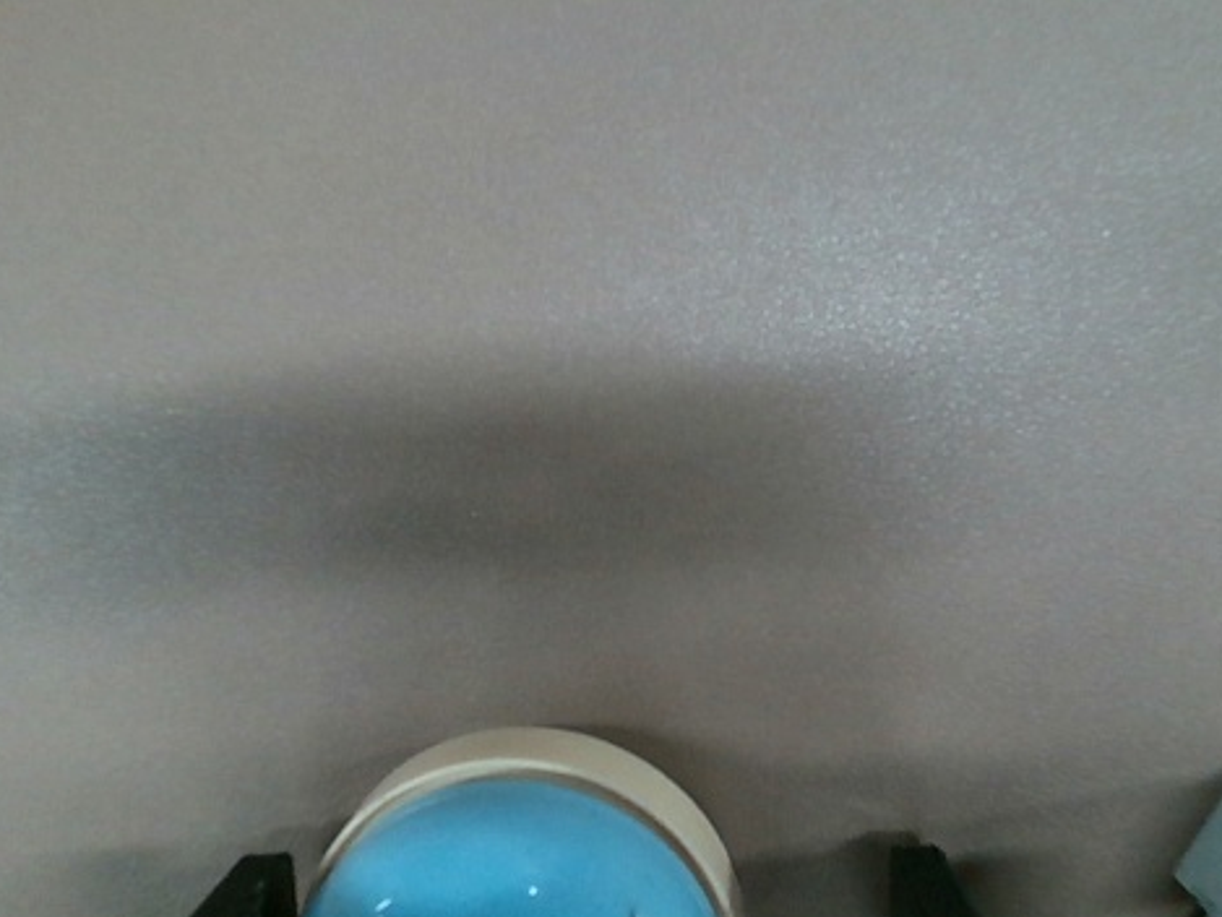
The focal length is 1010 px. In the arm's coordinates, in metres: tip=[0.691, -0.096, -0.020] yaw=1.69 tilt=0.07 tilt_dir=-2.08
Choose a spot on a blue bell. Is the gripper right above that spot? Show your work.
Blue bell: at (514, 913)
Spot straight below the gripper: (593, 868)
Error right in the image ≈ -0.003 m
Error up in the image ≈ 0.016 m (measured parallel to the ground, though from here the point appears below the landing spot)
Image right, in the arm's axes = (cos(yaw), sin(yaw)) = (cos(1.69), sin(1.69)) = (-0.119, 0.993)
Image up, in the arm's axes = (-sin(yaw), cos(yaw)) = (-0.993, -0.119)
Move = error right × image right + error up × image up = -0.003 × (-0.119, 0.993) + 0.016 × (-0.993, -0.119) = (-0.016, -0.005) m
Goal = tip + move = (0.691, -0.096) + (-0.016, -0.005) = (0.675, -0.101) m
Distance to move = √((-0.016)² + (-0.005)²) = 0.017 m
Lined up (within 0.02 m)? 0.017 < 0.02, so yes
